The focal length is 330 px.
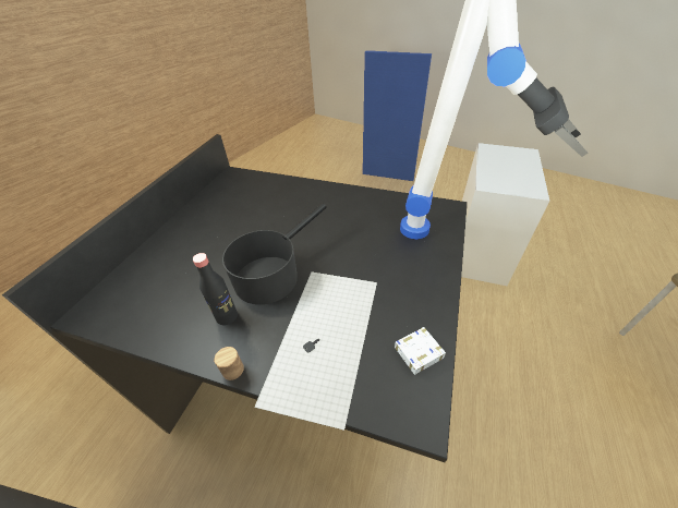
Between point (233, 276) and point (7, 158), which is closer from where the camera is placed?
point (233, 276)

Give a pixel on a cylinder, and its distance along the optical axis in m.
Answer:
[229, 363], 0.745 m

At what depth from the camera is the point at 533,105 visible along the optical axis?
0.769 metres

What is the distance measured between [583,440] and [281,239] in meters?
1.571

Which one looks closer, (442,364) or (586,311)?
(442,364)

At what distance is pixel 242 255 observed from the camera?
1.025m

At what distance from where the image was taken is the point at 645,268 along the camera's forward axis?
2.121 meters

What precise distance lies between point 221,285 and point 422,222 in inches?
26.22

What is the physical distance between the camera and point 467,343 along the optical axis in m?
1.778

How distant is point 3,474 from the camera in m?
1.412

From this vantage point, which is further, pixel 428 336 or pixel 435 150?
pixel 435 150

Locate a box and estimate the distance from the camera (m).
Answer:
[420,350], 0.794 m

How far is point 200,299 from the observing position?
0.967 m

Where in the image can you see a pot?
(264, 261)

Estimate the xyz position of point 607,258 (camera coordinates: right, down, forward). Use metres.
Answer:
(1.810, 0.036, 2.195)

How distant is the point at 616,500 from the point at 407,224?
53.98 inches

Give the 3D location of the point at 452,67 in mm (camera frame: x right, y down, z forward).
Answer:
(266, -439, 767)

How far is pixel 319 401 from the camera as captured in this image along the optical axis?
2.433 feet

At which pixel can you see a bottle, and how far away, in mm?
(215, 291), 805 mm

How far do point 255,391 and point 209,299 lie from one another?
0.251 m

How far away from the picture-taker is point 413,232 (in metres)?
1.102
